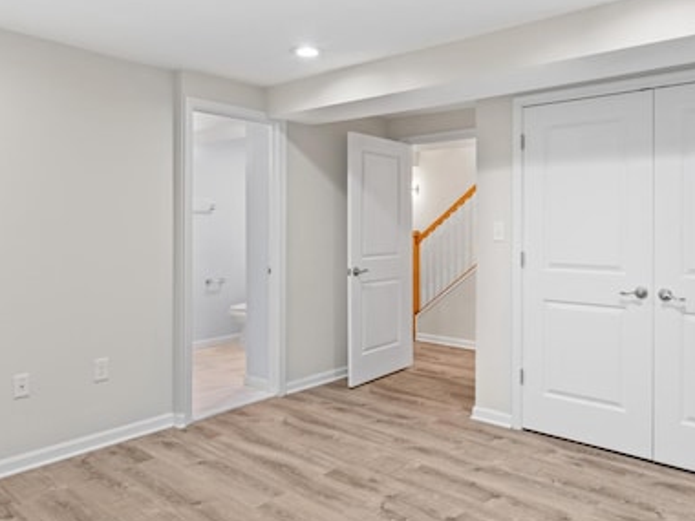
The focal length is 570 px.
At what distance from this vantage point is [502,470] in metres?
3.01

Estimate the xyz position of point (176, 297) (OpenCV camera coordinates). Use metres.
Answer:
(-1.11, 0.23, 3.85)

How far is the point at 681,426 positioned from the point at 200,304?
15.7 ft

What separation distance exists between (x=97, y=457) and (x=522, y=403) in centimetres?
250

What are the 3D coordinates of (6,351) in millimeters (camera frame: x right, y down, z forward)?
(-1768, 466, 3163)

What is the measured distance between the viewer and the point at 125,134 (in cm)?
355

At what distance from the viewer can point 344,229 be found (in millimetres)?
4869

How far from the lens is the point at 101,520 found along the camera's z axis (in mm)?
2656

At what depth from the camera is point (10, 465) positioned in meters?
3.18

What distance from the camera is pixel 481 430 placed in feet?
11.8

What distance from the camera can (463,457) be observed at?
3.19 m

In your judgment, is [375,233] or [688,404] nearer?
[688,404]

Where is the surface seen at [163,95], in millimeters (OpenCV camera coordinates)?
(-1177, -1074, 3712)

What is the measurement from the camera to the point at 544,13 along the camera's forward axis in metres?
2.57

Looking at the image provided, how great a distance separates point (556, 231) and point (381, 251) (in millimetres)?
1723

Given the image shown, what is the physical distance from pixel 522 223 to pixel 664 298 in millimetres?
931

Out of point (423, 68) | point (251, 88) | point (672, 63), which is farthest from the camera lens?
point (251, 88)

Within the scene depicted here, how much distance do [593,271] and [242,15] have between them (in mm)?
2366

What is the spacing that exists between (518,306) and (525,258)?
306 mm

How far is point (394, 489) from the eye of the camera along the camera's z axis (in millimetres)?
2851

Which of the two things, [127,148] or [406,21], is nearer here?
[406,21]

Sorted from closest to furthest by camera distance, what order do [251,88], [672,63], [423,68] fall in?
[672,63] < [423,68] < [251,88]

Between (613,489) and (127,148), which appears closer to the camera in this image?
(613,489)
